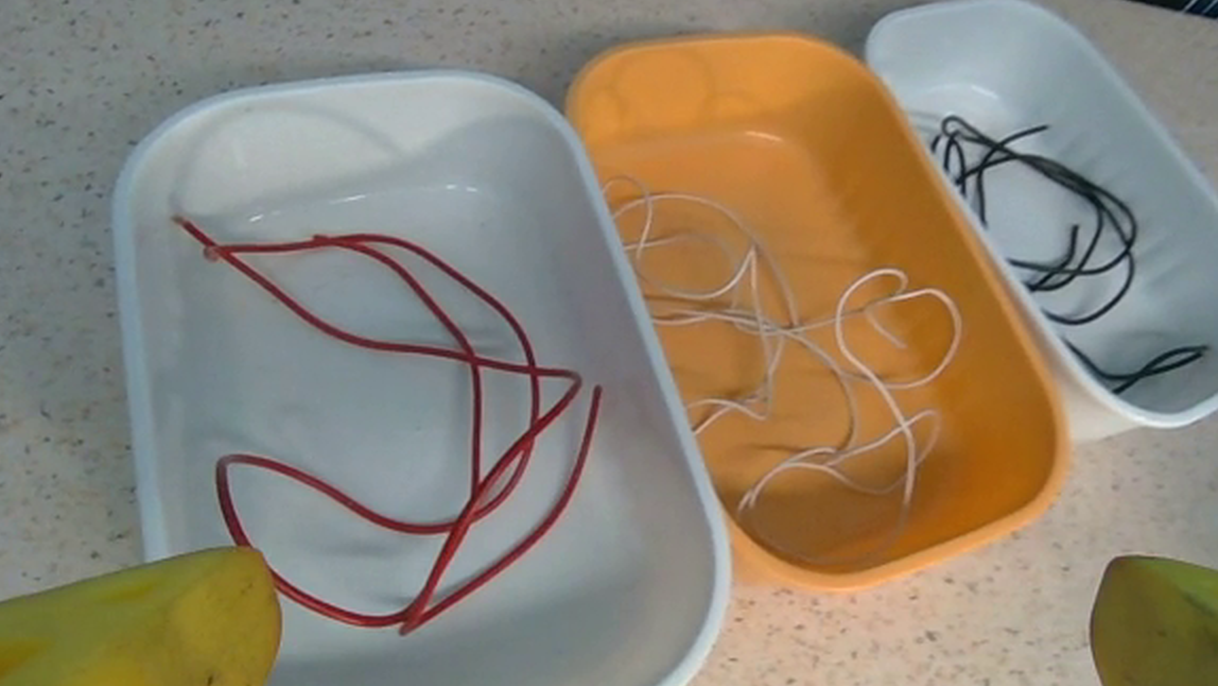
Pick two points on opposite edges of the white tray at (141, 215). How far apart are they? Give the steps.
Actual span: about 16.3 cm
Edge pixels: (139, 512), (656, 344)
Span in the image = sqrt((656 - 139)^2 + (512 - 344)^2) = 544 px
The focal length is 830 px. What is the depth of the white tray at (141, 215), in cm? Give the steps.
Depth = focal length * actual span / span in the image = 830 * 16.3 / 544 = 24.9 cm
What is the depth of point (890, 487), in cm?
36.2
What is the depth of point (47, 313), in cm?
30.6
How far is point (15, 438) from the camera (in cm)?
28.5
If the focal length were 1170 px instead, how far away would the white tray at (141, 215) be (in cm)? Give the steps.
Depth = focal length * actual span / span in the image = 1170 * 16.3 / 544 = 35.1 cm
